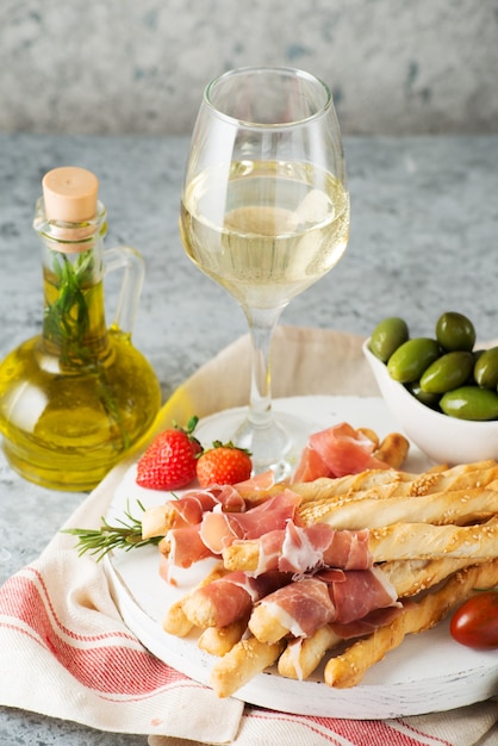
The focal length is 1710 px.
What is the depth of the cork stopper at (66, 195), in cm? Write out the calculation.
Opposite edges: (42, 191), (98, 191)
Physical size ≈ 2.8 cm
Apparent size = 98 - 42 = 56 px
Depth = focal length × physical size / apparent size = 1710 × 2.8 / 56 = 85.5 cm
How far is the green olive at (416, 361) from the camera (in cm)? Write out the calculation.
Opposite edges: (430, 338), (394, 380)
Physical size ≈ 2.9 cm
Apparent size = √((430 - 394)² + (380 - 338)²) = 55 px
Depth = focal length × physical size / apparent size = 1710 × 2.9 / 55 = 90.2 cm
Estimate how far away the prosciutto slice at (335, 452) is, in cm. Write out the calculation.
Opposite edges: (293, 482), (385, 464)
Physical size ≈ 4.8 cm
Apparent size = √((385 - 293)² + (482 - 464)²) = 94 px
Depth = focal length × physical size / apparent size = 1710 × 4.8 / 94 = 87.3 cm
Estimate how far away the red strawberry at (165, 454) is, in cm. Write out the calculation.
Opposite edges: (173, 427), (173, 491)
Physical size ≈ 3.3 cm
Apparent size = 491 - 427 = 64 px
Depth = focal length × physical size / apparent size = 1710 × 3.3 / 64 = 88.2 cm
